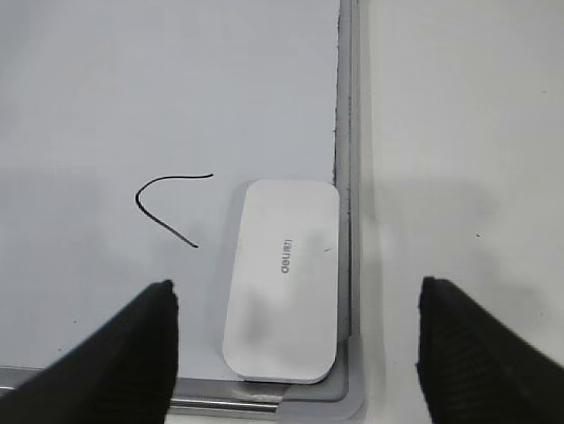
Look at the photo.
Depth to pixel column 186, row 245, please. 34.8 cm.
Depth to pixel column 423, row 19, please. 47.3 cm.
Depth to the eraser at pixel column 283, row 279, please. 29.9 cm.
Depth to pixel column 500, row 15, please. 47.3 cm.
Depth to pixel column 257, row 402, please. 28.7 cm.
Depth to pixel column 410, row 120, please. 40.4 cm.
